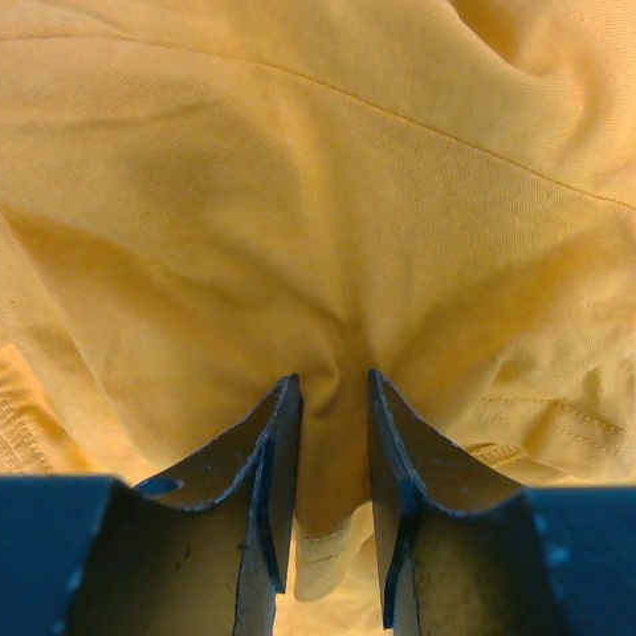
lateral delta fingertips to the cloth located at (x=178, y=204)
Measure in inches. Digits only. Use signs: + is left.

1.4

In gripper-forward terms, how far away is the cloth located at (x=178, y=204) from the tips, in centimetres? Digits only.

1.8

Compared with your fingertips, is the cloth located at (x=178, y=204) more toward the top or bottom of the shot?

top

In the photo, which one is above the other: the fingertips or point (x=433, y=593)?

the fingertips

